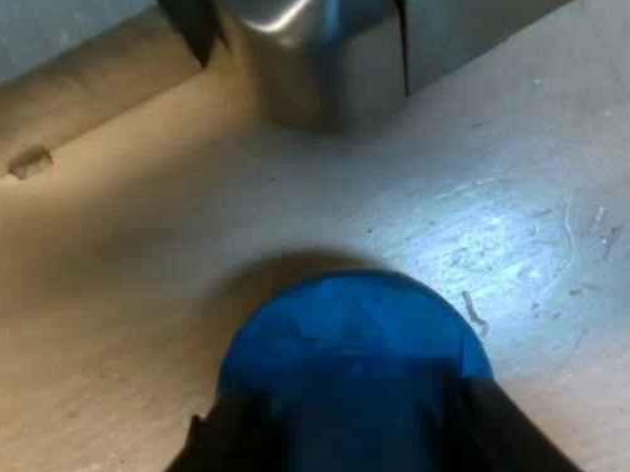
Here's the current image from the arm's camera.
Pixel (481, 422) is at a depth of 99 mm.
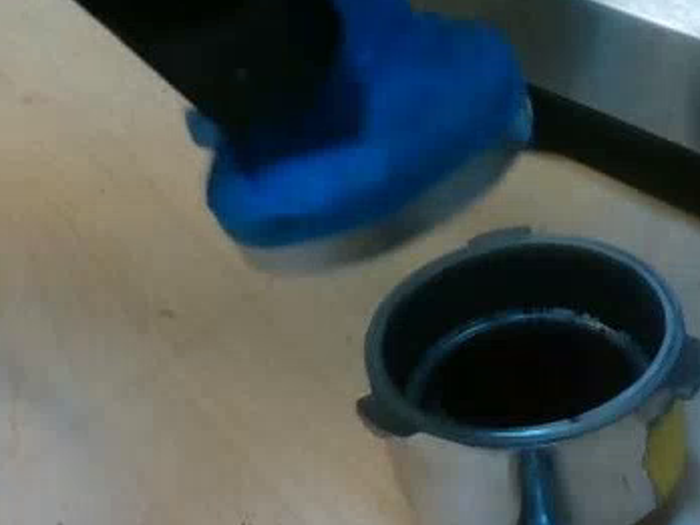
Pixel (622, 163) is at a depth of 323 mm.
